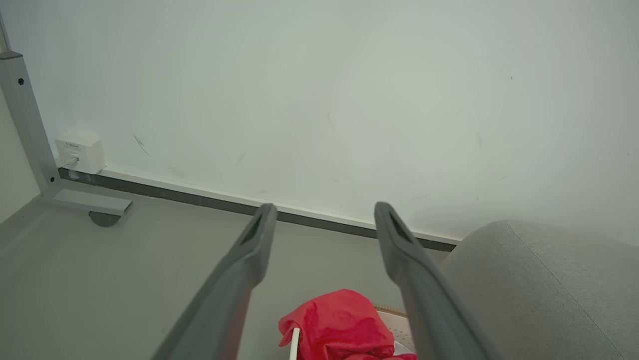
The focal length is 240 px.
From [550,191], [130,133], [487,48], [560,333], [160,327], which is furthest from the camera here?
[550,191]

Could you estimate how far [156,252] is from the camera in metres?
0.602

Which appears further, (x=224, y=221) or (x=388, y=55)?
(x=224, y=221)

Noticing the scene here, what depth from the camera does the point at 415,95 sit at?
0.608m

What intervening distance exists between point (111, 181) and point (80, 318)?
403 millimetres

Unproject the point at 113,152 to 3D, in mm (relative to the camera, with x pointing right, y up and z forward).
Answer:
(-576, 106, 661)

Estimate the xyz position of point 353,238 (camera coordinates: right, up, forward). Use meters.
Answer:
(0.123, -0.171, 0.861)

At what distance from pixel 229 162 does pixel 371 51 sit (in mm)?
469

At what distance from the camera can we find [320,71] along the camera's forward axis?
0.568m

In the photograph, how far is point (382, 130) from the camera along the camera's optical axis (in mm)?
658

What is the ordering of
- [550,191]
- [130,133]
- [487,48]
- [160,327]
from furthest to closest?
[550,191]
[130,133]
[487,48]
[160,327]

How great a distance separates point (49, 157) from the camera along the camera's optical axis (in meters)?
0.516

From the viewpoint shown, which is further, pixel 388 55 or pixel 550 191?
pixel 550 191

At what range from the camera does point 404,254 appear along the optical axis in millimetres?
78

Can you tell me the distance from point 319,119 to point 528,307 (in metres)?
0.597

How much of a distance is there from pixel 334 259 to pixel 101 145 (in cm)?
73.6

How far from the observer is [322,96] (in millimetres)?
601

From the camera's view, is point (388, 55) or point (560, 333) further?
point (388, 55)

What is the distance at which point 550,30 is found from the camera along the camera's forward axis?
52.8 cm

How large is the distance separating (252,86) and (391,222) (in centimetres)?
58.5

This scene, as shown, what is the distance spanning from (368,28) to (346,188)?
42.3 cm

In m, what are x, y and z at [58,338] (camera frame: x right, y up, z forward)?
(-0.475, -0.269, 0.406)

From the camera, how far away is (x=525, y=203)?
82.6 centimetres
